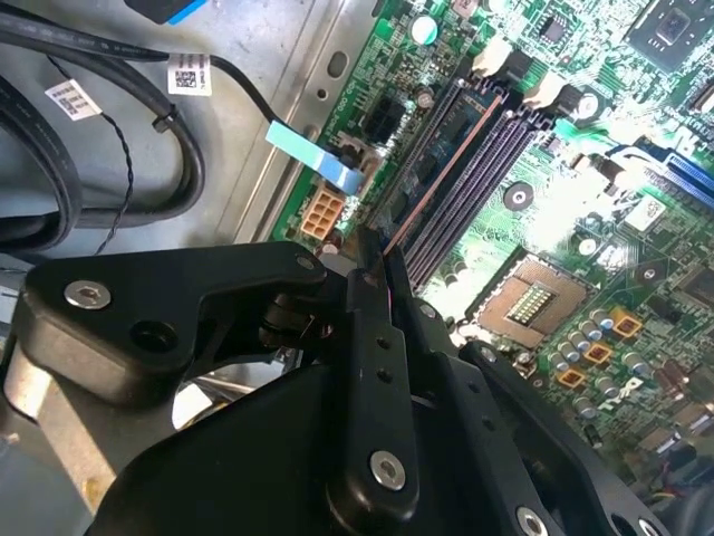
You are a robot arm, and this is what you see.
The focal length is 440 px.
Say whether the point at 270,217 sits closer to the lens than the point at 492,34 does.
nope

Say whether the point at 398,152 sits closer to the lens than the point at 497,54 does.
nope

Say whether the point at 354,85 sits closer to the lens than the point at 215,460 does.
nope

